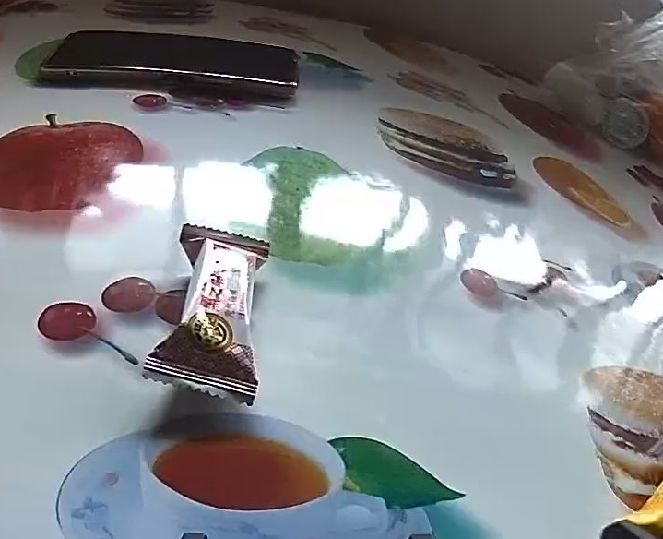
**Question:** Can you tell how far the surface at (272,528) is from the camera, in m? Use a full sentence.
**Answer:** As far as I can tell, the surface at (272,528) is 0.147 meters from the camera.

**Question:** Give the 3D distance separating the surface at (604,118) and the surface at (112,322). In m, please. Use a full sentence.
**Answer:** A straight line from the surface at (604,118) to the surface at (112,322) would be 0.469 meters long.

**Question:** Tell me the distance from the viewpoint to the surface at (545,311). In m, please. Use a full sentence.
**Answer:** The surface at (545,311) is at a depth of 0.255 meters.

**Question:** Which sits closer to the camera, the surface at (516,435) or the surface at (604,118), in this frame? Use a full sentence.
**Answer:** When the surface at (516,435) and the surface at (604,118) are compared by distance to the camera, the closer is the surface at (516,435).

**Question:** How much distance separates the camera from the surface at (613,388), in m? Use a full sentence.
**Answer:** The surface at (613,388) is at a depth of 0.232 meters.

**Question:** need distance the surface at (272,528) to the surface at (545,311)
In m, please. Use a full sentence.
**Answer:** The straight-line distance between the surface at (272,528) and the surface at (545,311) is 0.169 meters.

